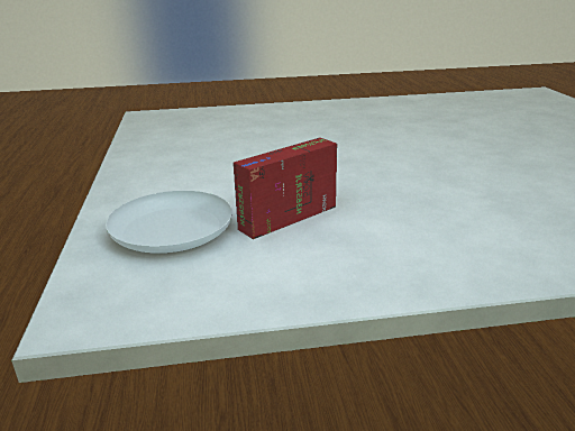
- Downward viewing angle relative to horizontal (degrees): 27°
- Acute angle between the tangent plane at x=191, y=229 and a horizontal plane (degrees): 0°
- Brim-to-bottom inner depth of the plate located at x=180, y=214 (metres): 0.02 m
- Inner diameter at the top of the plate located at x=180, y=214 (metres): 0.15 m
